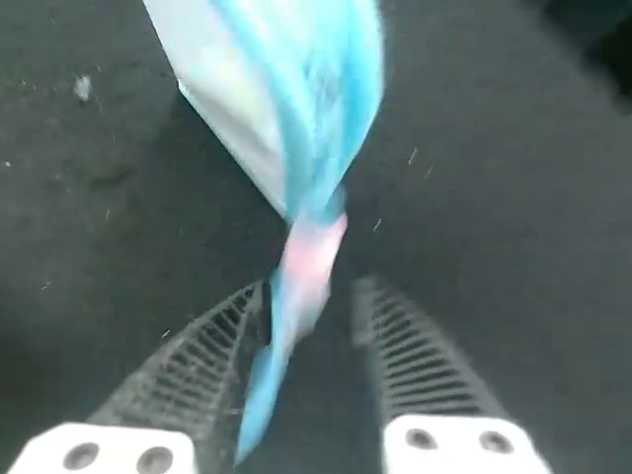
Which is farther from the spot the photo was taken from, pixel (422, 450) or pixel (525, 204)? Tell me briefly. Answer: Pixel (525, 204), I'd say.
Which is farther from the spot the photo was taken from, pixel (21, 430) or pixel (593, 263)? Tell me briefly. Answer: Pixel (593, 263), I'd say.
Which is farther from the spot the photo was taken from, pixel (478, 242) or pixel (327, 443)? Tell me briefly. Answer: Pixel (478, 242), I'd say.
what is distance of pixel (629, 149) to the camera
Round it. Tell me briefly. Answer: About 33 cm.
